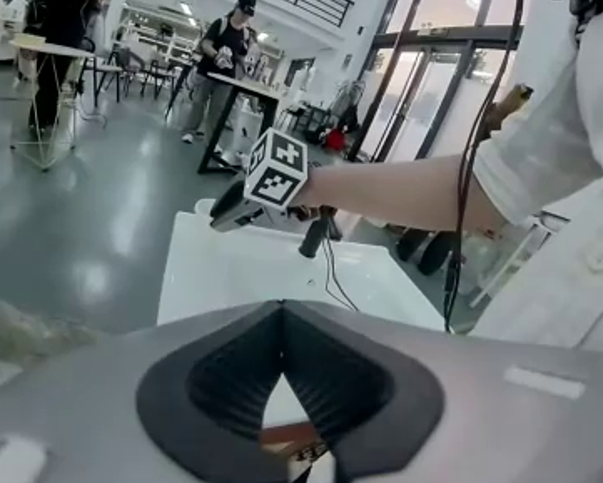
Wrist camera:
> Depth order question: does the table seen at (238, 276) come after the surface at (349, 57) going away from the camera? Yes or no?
No.
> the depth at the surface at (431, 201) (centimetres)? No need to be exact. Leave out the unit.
30
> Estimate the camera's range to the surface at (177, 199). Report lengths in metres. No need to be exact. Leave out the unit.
1.37
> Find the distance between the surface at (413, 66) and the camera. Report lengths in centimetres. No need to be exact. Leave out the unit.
328
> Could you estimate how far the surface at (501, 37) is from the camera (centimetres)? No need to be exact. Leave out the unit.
198
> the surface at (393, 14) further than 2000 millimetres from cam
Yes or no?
Yes.
